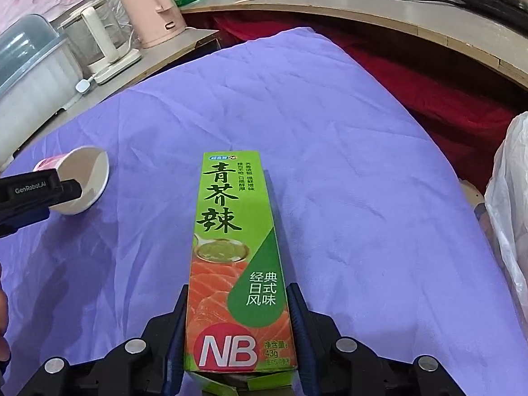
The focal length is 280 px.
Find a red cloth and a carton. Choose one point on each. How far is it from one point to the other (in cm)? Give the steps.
Red cloth: at (468, 125), depth ≈ 27.9 cm
Carton: at (240, 357), depth ≈ 8.5 cm
Difference in the image plane ≈ 37.0 cm
Depth difference = 27.9 − 8.5 = 19.4 cm
Distance = √(difference in the image plane² + depth difference²) = √(37.0² + 19.4²) = 41.8 cm
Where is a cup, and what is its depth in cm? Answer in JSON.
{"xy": [85, 164], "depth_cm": 24.3}
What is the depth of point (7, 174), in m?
0.41
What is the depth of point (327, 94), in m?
0.24
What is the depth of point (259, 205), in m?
0.14
